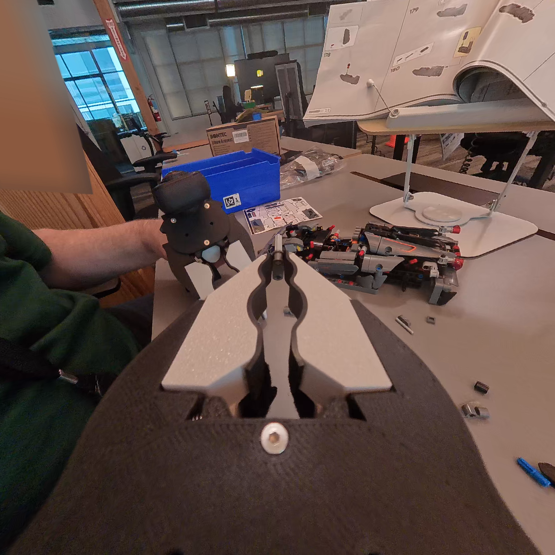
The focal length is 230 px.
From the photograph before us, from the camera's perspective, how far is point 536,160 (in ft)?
7.18

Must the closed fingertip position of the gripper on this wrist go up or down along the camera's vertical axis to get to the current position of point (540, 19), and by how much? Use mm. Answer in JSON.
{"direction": "up", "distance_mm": 261}

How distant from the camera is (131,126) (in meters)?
4.98

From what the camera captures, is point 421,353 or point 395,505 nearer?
point 395,505

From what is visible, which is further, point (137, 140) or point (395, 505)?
point (137, 140)

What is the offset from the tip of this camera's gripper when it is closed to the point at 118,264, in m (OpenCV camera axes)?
(-0.255, -0.006, 0.221)

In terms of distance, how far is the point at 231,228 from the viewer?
0.28 m

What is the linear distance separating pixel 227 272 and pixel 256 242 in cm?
10.0

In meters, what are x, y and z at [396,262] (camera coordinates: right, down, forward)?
(0.144, -0.018, 0.282)

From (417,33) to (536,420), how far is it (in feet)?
1.67

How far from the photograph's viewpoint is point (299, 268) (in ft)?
0.38

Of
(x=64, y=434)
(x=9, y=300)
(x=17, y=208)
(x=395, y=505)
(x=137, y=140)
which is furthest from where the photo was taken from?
(x=137, y=140)

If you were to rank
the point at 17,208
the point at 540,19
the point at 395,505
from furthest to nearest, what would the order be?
the point at 17,208 → the point at 540,19 → the point at 395,505

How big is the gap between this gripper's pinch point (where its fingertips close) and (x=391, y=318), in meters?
0.19

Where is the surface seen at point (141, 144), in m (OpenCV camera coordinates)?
(-2.814, -2.742, 4.807)

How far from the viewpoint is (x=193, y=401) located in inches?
2.35

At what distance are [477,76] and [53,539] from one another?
47.6 centimetres

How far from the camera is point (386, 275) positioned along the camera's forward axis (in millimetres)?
315

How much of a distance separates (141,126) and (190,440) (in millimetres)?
6596

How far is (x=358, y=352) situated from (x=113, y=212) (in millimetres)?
828

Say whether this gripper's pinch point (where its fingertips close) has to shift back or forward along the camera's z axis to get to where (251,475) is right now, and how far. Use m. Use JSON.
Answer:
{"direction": "back", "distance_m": 0.108}

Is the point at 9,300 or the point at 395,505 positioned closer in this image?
the point at 395,505

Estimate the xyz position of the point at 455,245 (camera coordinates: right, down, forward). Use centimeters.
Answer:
(22.9, -4.2, 30.1)

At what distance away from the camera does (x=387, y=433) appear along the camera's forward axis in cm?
5.0

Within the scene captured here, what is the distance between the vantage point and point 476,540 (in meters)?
0.04

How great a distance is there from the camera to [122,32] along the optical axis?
15.428 feet

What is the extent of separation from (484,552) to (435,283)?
278 millimetres
